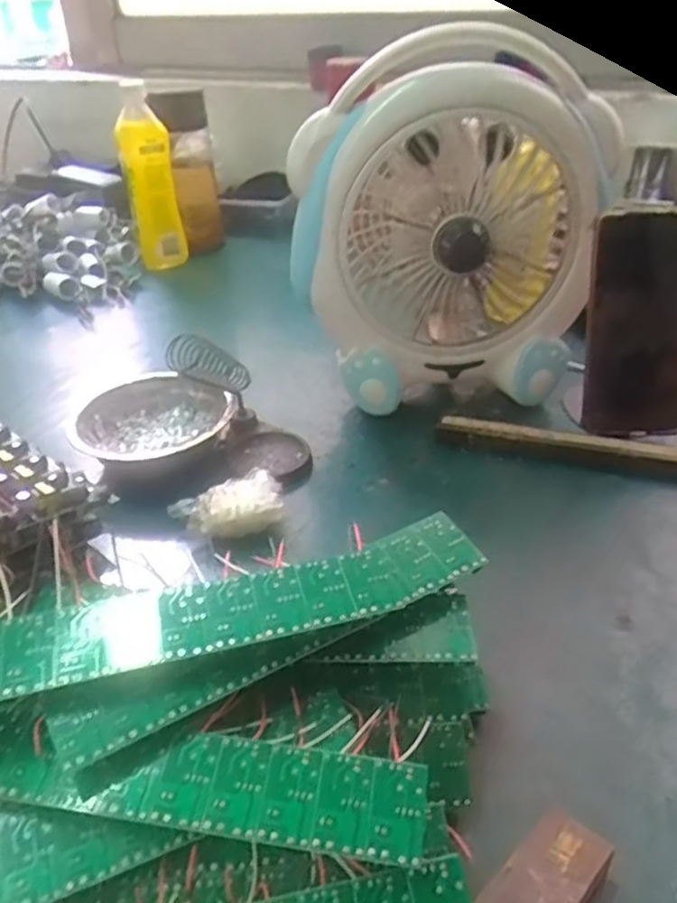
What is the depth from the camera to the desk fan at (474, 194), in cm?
55.3
